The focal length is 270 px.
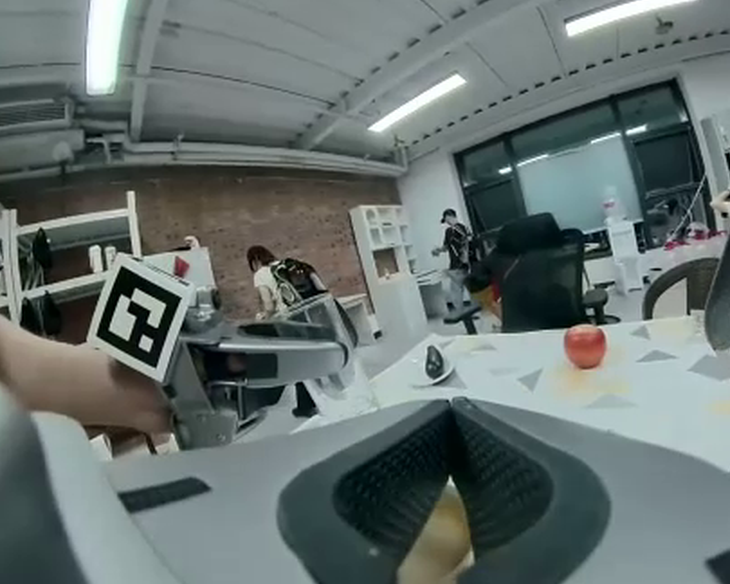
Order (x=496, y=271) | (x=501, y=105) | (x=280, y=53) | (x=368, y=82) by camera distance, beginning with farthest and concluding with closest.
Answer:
(x=501, y=105) > (x=368, y=82) > (x=280, y=53) > (x=496, y=271)

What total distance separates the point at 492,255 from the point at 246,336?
137.3 centimetres

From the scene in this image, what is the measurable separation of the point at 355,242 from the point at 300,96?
6.816 feet

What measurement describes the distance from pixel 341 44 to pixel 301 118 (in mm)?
1201

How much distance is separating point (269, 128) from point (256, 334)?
140.94 inches

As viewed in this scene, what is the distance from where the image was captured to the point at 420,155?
4180 mm

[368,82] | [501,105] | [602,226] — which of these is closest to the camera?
[368,82]

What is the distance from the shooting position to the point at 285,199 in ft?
11.274

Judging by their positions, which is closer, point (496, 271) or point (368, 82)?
point (496, 271)

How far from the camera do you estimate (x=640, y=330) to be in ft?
1.234

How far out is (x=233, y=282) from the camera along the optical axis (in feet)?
9.827

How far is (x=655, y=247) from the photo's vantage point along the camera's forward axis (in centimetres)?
220.6

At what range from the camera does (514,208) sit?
3581 mm

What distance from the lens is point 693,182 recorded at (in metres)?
1.622

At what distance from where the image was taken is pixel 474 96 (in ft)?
9.237

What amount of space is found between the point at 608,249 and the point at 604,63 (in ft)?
8.289

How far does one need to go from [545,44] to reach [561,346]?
10.644 feet

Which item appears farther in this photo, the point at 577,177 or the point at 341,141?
the point at 341,141

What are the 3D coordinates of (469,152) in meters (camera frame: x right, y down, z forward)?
(1.629, -2.333, 3.922)

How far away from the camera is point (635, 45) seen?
1358mm

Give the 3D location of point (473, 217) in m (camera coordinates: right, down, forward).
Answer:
(1.736, -1.238, 4.115)

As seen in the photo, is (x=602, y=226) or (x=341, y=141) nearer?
(x=602, y=226)

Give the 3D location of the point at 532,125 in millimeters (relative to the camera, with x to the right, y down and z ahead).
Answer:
(2348, -2507, 3065)
